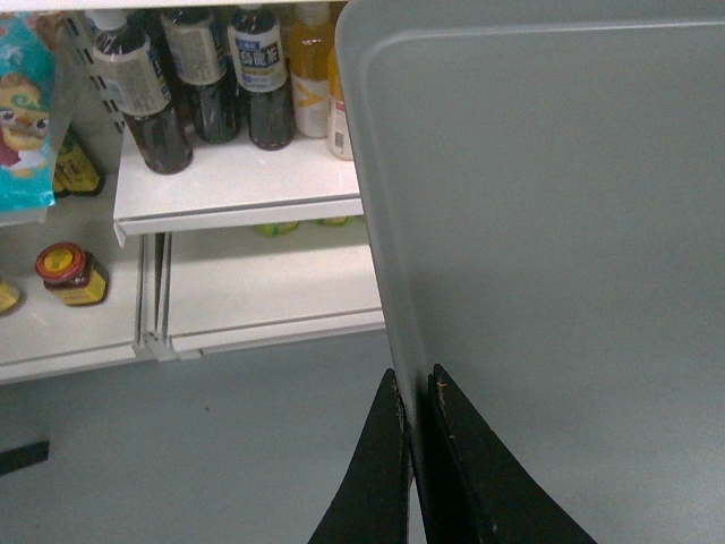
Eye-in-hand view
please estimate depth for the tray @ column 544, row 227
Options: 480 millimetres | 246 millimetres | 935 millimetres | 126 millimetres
126 millimetres
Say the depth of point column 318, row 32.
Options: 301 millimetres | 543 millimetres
543 millimetres
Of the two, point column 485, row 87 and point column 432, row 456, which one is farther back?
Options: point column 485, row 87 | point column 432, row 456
point column 485, row 87
